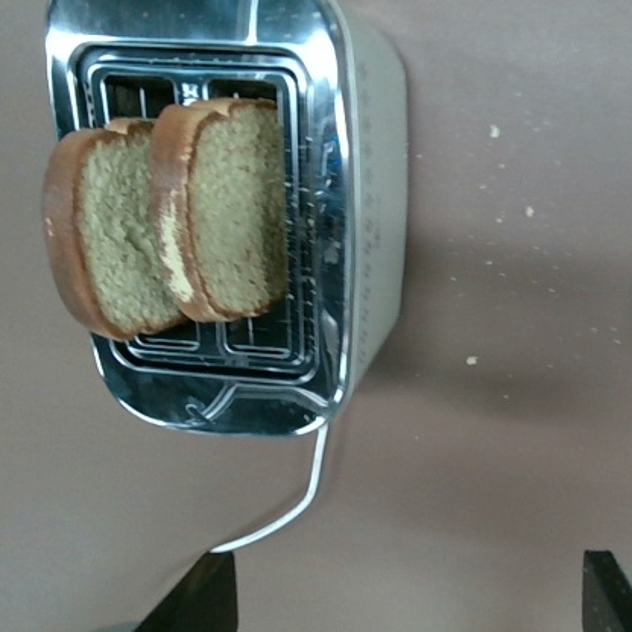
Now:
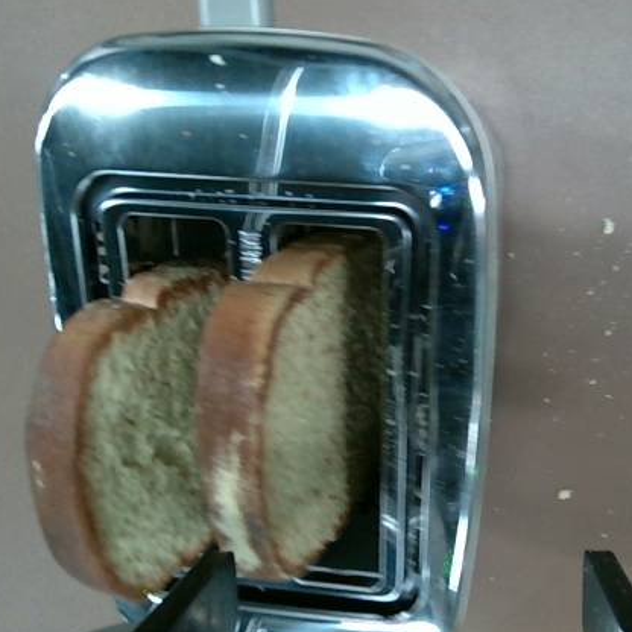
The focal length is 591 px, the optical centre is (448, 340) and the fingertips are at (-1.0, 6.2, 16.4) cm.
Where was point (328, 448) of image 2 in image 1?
[247, 242]
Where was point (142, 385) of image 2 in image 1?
[117, 184]
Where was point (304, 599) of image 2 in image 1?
[238, 370]
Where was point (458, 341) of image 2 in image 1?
[331, 160]
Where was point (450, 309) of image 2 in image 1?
[324, 137]
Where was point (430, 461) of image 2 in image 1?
[317, 250]
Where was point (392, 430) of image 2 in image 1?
[291, 228]
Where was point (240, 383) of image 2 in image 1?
[175, 157]
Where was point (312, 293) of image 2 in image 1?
[228, 120]
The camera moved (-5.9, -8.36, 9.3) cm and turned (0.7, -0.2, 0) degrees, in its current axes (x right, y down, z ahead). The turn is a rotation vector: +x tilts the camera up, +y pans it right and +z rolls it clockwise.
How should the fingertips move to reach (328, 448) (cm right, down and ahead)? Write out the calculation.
In image 1: (247, 242)
Lens distortion: small
Without the rotation = (247, 242) rotated by (-0.7, 0.2, 0) degrees = (250, 250)
Parallax in y = 250 - 448 = -198 px
Pixels from centre = 250 - 340 = -90 px
Depth = (focal length × move down - pixels from centre × move ahead) / parallax = (591 × (-8.36) - (-90) × 9.3) / (-198) = (-4940.76 - (-837)) / (-198) = -4103.76 / (-198) = 20.7 cm
Right of the camera = (x - centre x) × depth / focal length = (328 - 448) × 20.7 / 591 = -4.2 cm
Down from the camera = (y - centre y) × depth / focal length = (448 - 340) × 20.7 / 591 = 3.8 cm
Offset = (right, down, depth) - fingertips = (-4.2, 3.8, 20.7) - (-1.0, 6.2, 16.4) = (-3.2, -2.4, 4.3) cm
Between the fingers? no
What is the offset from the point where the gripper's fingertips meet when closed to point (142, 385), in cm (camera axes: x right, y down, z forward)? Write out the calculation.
In image 1: (117, 184)
Lens distortion: small
Without the rotation = (117, 184) rotated by (-0.7, 0.2, 0) degrees = (121, 192)
Parallax in y = 192 - 385 = -193 px
Pixels from centre = 192 - 340 = -148 px
Depth = (focal length × move down - pixels from centre × move ahead) / parallax = (591 × (-8.36) - (-148) × 9.3) / (-193) = (-4940.76 - (-1376.4)) / (-193) = -3564.36 / (-193) = 18.5 cm
Right of the camera = (x - centre x) × depth / focal length = (142 - 448) × 18.5 / 591 = -9.6 cm
Down from the camera = (y - centre y) × depth / focal length = (385 - 340) × 18.5 / 591 = 1.4 cm
Offset = (right, down, depth) - fingertips = (-9.6, 1.4, 18.5) - (-1.0, 6.2, 16.4) = (-8.6, -4.8, 2.1) cm
Between the fingers? no
